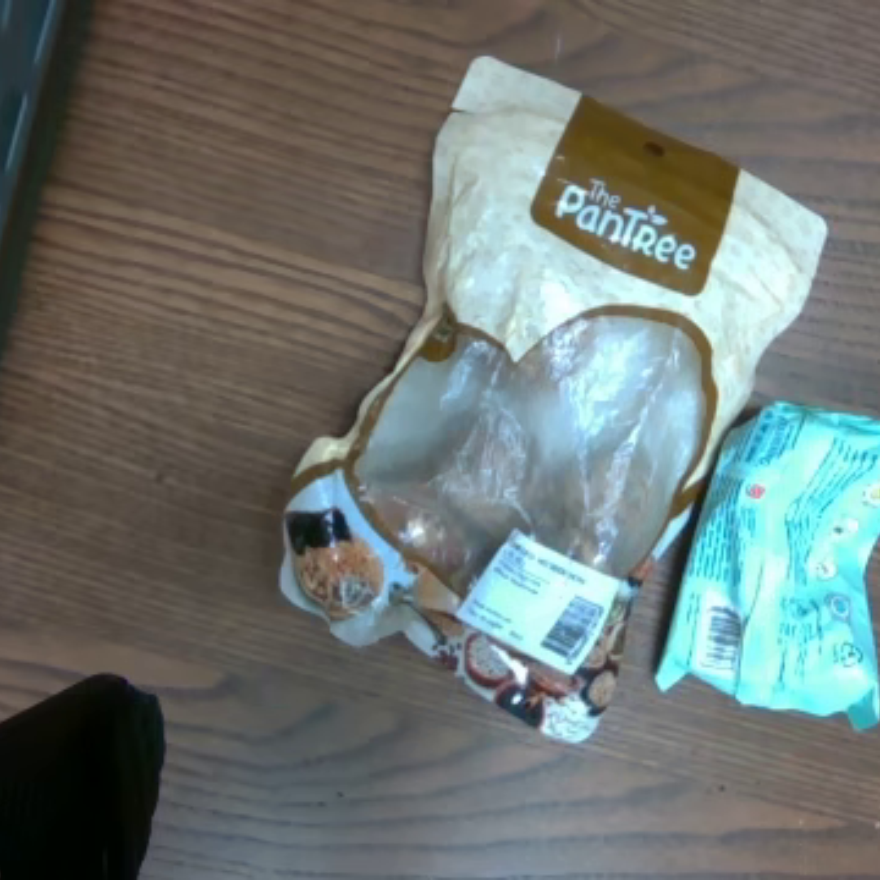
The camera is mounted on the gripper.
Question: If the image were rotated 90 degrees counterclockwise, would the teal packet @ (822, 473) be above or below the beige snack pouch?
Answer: above

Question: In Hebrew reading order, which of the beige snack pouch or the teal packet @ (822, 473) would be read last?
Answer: the beige snack pouch

